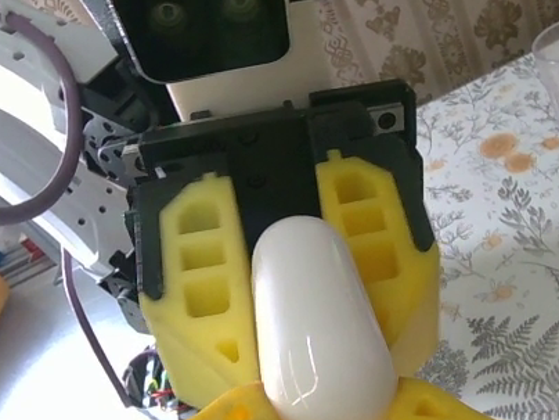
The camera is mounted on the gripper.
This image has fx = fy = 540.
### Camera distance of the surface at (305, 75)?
It's 0.178 m away.

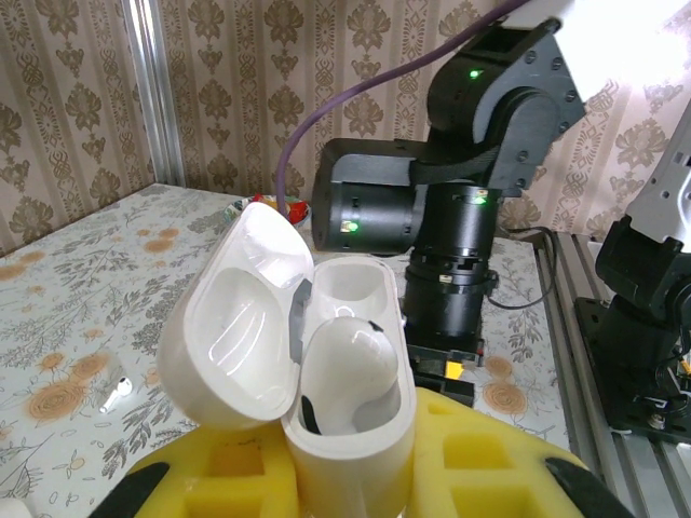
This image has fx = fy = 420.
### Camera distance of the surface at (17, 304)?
It's 0.476 m away.

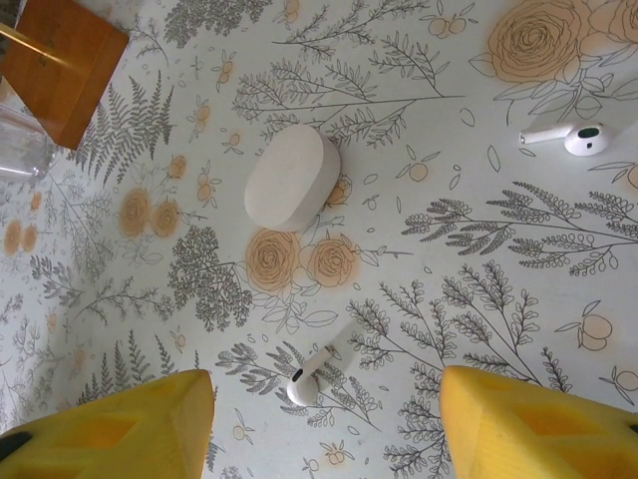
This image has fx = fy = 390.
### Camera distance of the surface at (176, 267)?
It's 0.275 m away.

